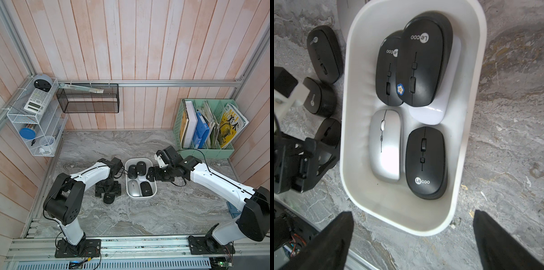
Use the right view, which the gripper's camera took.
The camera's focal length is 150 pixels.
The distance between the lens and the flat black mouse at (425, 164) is 20 centimetres.
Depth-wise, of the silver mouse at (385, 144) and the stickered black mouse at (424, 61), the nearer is the stickered black mouse.
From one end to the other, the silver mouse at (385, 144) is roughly 10 centimetres.
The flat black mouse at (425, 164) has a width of 6 centimetres.
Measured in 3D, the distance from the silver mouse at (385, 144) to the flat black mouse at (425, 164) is 7 centimetres.
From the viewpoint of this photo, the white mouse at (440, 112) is 20 centimetres away.
